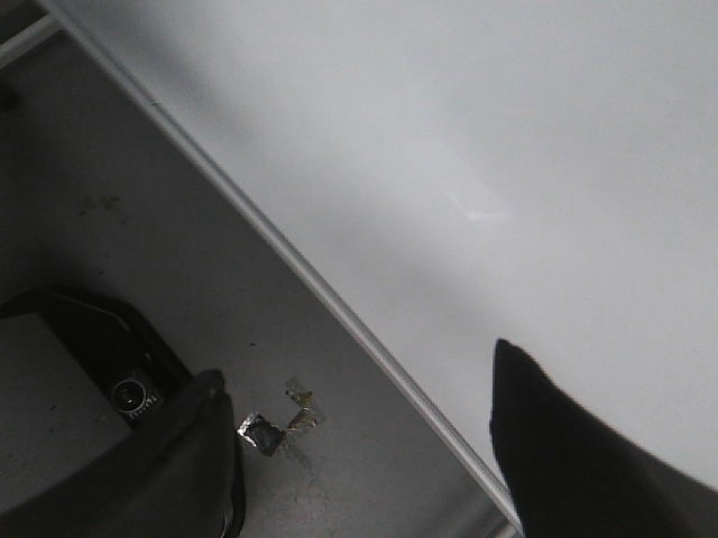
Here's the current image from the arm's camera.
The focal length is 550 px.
depth to the surface at (x=145, y=289) (inches)	42.0
depth at the surface at (x=596, y=281) (inches)	10.8
the surface at (x=477, y=432) depth from viewpoint (inches)	14.5
the surface at (x=668, y=350) depth estimate (inches)	10.5
the surface at (x=165, y=119) range from camera (inches)	16.5
camera-to-surface at (x=540, y=211) distance (inches)	10.8
range to the surface at (x=130, y=295) (inches)	41.8
